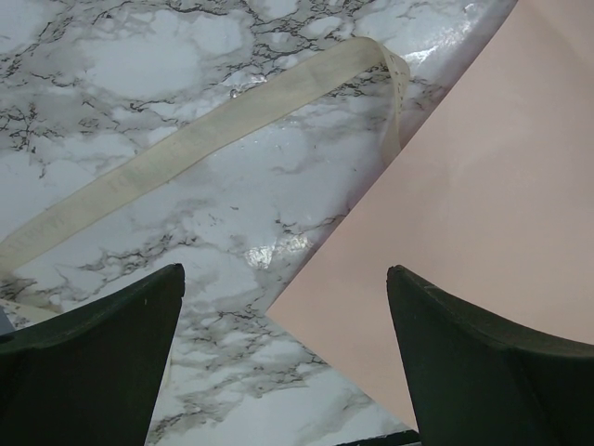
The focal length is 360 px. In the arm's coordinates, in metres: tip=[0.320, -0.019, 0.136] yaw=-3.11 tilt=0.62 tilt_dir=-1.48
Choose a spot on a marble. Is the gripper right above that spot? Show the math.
Marble: at (104, 76)
Going straight down, the gripper lands at: (297, 210)
Gap right in the image ≈ -0.129 m
Gap up in the image ≈ 0.093 m
Image right, in the arm's axes = (cos(yaw), sin(yaw)) = (cos(-3.11), sin(-3.11)) = (-1.000, -0.032)
Image up, in the arm's axes = (-sin(yaw), cos(yaw)) = (0.032, -1.000)
Move = gap right × image right + gap up × image up = -0.129 × (-1.000, -0.032) + 0.093 × (0.032, -1.000) = (0.132, -0.089) m
Goal = tip + move = (0.320, -0.019) + (0.132, -0.089) = (0.452, -0.108) m
Length of the move = √(0.132² + (-0.089)²) = 0.159 m
Lined up (within 0.02 m)? 0.159 ≥ 0.02, so no
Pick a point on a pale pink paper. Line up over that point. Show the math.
Pale pink paper: at (484, 204)
Going straight down, the gripper lands at: (297, 210)
Gap right in the image ≈ 0.134 m
Gap up in the image ≈ 0.006 m
Image right, in the arm's axes = (cos(yaw), sin(yaw)) = (cos(-3.11), sin(-3.11)) = (-1.000, -0.032)
Image up, in the arm's axes = (-sin(yaw), cos(yaw)) = (0.032, -1.000)
Move = gap right × image right + gap up × image up = 0.134 × (-1.000, -0.032) + 0.006 × (0.032, -1.000) = (-0.134, -0.010) m
Goal = tip + move = (0.320, -0.019) + (-0.134, -0.010) = (0.186, -0.029) m
Length of the move = √((-0.134)² + (-0.010)²) = 0.134 m
Lined up before moving (within 0.02 m)? 0.134 ≥ 0.02, so no
